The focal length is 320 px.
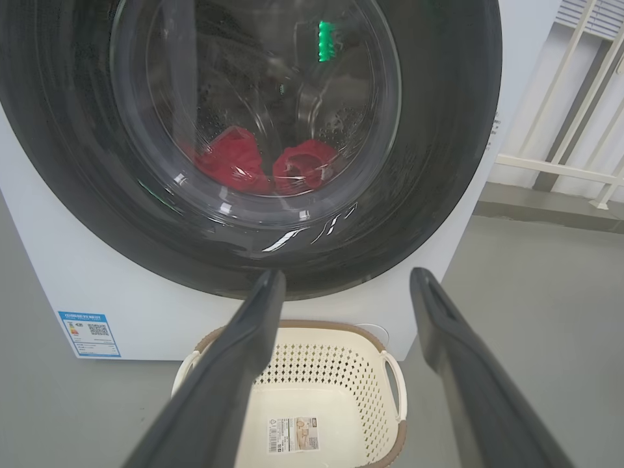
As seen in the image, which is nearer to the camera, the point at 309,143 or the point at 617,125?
the point at 309,143

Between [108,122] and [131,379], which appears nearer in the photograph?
[108,122]

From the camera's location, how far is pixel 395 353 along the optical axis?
1.882 ft

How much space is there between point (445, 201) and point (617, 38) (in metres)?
1.320

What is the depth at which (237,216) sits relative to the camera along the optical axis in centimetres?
44.6

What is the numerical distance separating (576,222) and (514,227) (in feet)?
1.176

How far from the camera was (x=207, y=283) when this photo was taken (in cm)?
43.1

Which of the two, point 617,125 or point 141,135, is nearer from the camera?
point 141,135

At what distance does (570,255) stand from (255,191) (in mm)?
1294

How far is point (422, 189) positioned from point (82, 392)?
0.565 metres

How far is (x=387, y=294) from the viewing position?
489 millimetres

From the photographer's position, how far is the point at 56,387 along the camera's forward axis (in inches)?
19.13

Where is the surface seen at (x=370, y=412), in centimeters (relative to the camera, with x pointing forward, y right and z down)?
(49.2, 9.3, 28.8)

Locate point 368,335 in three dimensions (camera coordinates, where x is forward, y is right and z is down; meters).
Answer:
(0.510, 0.093, 0.168)

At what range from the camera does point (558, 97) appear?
117.9 centimetres

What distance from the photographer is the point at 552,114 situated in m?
1.216

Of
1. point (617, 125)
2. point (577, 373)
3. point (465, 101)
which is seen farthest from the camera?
point (617, 125)

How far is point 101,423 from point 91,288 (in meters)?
0.191

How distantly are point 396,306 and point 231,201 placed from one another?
0.298 m

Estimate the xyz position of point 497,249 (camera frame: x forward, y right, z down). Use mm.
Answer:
(1080, 667, 54)

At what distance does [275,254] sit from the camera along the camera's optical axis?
0.436 m

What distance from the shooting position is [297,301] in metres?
0.504

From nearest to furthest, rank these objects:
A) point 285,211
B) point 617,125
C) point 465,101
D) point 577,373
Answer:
point 465,101 < point 285,211 < point 577,373 < point 617,125
